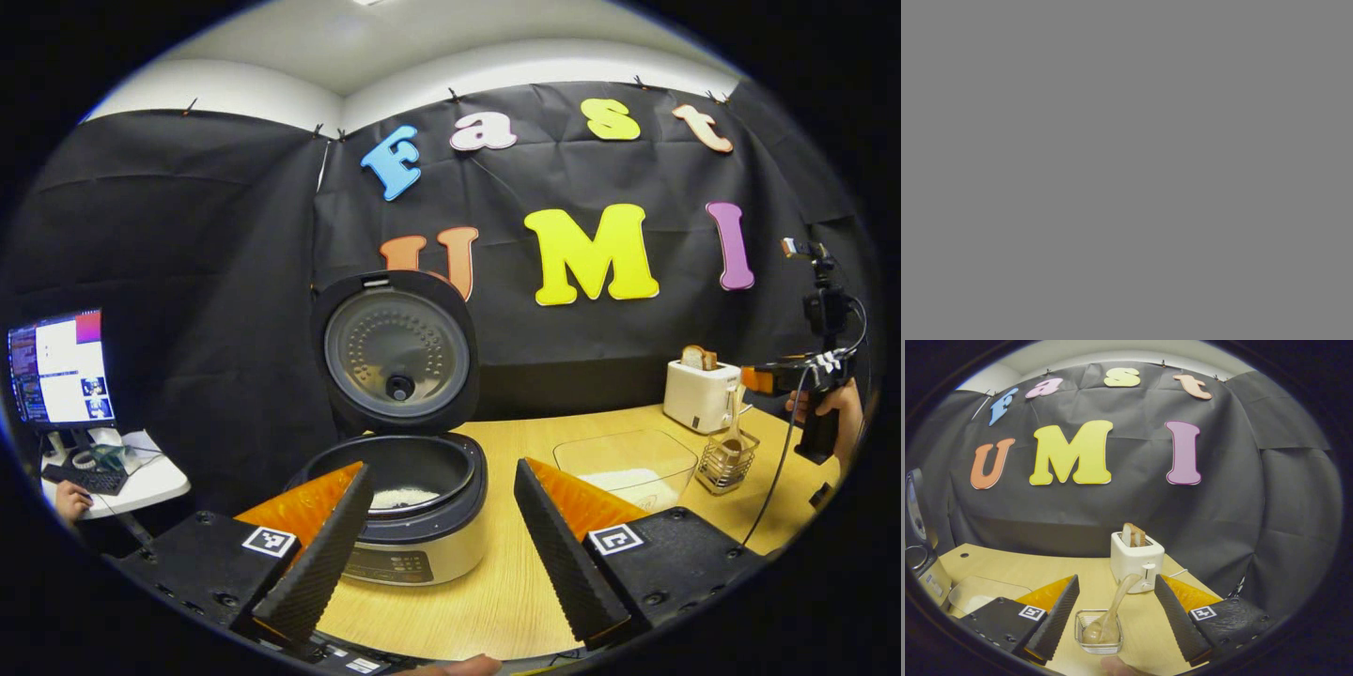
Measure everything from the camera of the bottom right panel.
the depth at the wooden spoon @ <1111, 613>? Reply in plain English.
The image puts the wooden spoon @ <1111, 613> at a depth of 8.0 in.
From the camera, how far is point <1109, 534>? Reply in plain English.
Point <1109, 534> sits 23.8 in from the camera.
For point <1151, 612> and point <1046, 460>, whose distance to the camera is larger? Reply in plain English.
Of point <1151, 612> and point <1046, 460>, the one farther from the camera is point <1046, 460>.
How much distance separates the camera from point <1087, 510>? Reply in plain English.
The distance between the camera and point <1087, 510> comes out to 22.8 in.
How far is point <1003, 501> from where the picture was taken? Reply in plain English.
The depth of point <1003, 501> is 21.2 in.
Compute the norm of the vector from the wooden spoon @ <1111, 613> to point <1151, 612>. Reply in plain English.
Going straight from the wooden spoon @ <1111, 613> to point <1151, 612> covers 6.4 in.
